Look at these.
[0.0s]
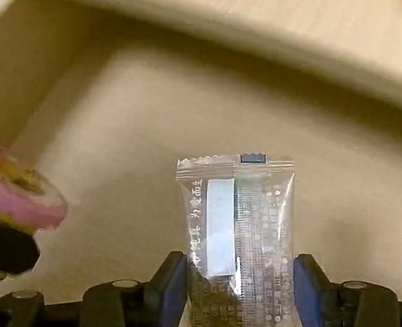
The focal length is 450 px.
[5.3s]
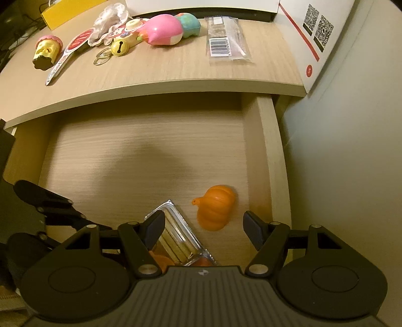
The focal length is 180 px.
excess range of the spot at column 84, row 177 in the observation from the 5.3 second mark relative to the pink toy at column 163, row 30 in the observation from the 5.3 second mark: 9 cm
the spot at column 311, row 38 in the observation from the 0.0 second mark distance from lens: 21 cm
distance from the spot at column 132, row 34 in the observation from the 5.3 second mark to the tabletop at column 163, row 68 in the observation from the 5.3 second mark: 8 cm
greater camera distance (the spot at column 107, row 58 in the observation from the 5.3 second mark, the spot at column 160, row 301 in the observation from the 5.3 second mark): the spot at column 107, row 58 in the observation from the 5.3 second mark
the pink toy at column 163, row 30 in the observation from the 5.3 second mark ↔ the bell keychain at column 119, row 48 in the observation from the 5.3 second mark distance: 7 cm
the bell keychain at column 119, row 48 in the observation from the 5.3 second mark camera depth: 20 cm
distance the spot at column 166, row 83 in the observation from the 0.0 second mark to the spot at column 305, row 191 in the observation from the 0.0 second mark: 13 cm
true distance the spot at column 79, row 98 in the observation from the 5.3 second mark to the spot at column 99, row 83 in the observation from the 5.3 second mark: 3 cm
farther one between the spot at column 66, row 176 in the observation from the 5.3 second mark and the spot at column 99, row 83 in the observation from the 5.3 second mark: the spot at column 66, row 176 in the observation from the 5.3 second mark
